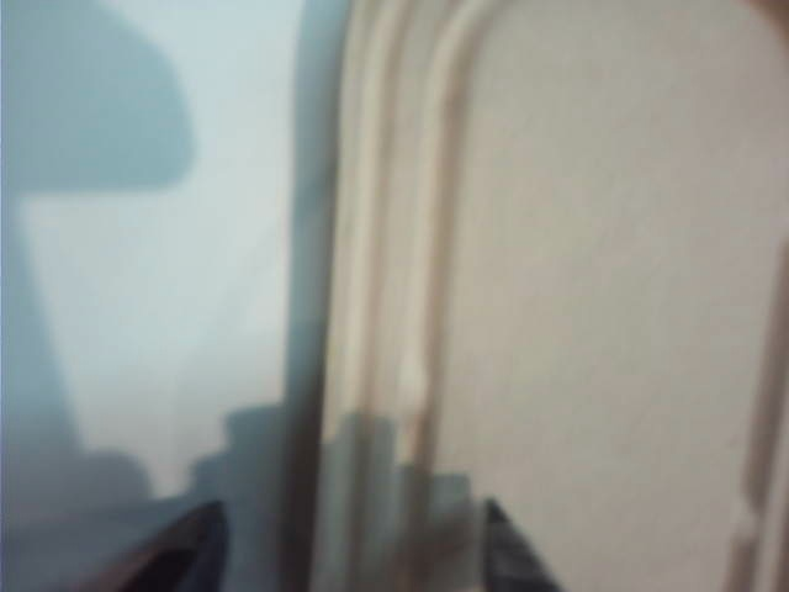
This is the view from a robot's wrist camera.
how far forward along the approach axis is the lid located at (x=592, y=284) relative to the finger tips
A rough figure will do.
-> 4 cm
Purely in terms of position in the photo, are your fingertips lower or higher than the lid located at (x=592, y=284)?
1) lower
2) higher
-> 1
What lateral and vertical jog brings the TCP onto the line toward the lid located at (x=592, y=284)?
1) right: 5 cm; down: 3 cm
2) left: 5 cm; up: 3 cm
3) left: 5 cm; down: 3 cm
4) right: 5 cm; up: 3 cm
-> 4
